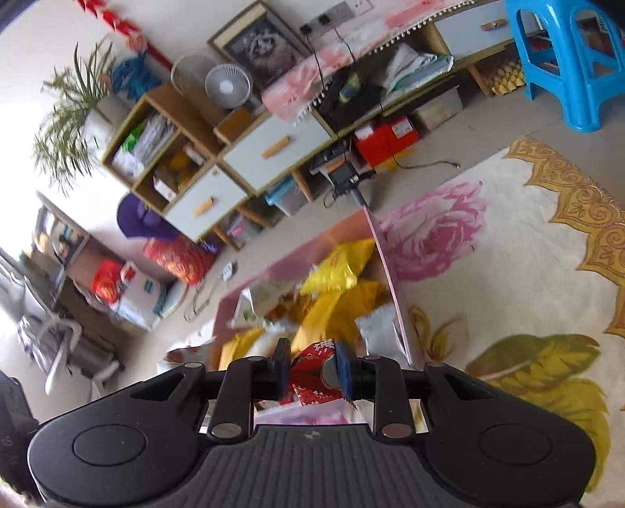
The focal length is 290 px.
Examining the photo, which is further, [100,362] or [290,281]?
[100,362]

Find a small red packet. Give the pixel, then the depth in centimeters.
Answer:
(315, 375), 11.9 centimeters

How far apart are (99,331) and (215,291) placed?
56.28 inches

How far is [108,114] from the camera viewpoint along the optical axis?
31.41 inches

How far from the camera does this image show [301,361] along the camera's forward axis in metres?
0.12

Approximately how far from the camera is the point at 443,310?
234 millimetres

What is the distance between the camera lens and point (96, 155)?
3.346ft

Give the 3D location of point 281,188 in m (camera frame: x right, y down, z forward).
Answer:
(-0.130, -0.356, 1.132)

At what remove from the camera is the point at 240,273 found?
1216mm

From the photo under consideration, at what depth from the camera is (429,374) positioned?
0.08 m

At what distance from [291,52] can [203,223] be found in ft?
2.64

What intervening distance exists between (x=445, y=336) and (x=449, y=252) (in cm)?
8.6

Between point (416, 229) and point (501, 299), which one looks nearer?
point (501, 299)

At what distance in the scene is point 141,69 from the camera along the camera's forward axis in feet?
2.69

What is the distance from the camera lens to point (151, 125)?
840 millimetres

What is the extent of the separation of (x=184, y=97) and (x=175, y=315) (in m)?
1.11

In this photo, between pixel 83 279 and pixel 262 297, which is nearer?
pixel 262 297

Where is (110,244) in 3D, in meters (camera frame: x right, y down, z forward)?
(-1.318, -0.207, 1.541)
